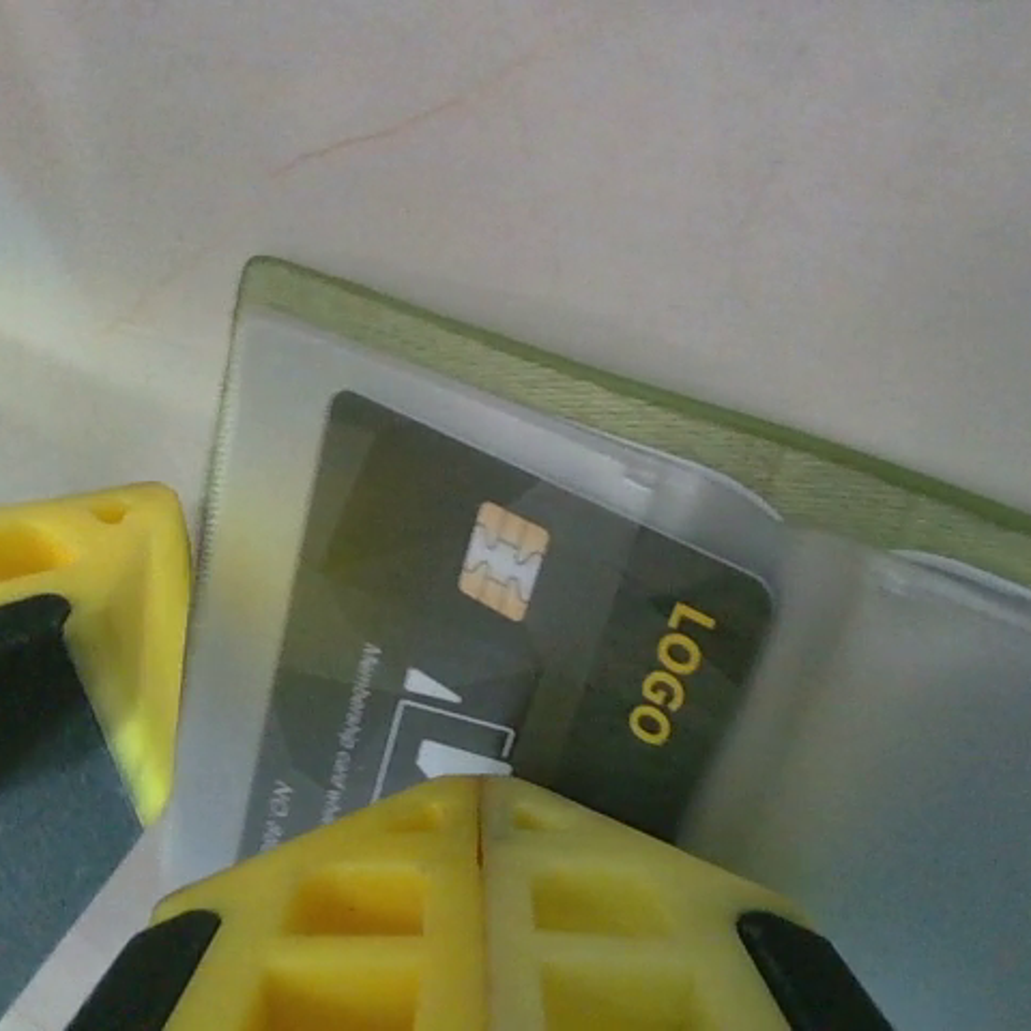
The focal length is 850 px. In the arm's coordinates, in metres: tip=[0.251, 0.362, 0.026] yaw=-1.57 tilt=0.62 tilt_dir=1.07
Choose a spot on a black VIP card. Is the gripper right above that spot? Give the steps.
Black VIP card: pixel (486, 623)
Going straight down, the gripper lands at: (526, 777)
Offset right in the image ~ -0.006 m
Offset up in the image ~ 0.018 m
Image right, in the arm's axes = (cos(yaw), sin(yaw)) = (cos(-1.57), sin(-1.57)) = (0.001, -1.000)
Image up, in the arm's axes = (-sin(yaw), cos(yaw)) = (1.000, 0.001)
Move = offset right * image right + offset up * image up = -0.006 * (0.001, -1.000) + 0.018 * (1.000, 0.001) = (0.018, 0.006) m
Goal = tip + move = (0.251, 0.362) + (0.018, 0.006) = (0.269, 0.368) m
Length of the move = sqrt(0.018**2 + 0.006**2) = 0.019 m
Lined up (within 0.02 m)? 0.019 < 0.02, so yes
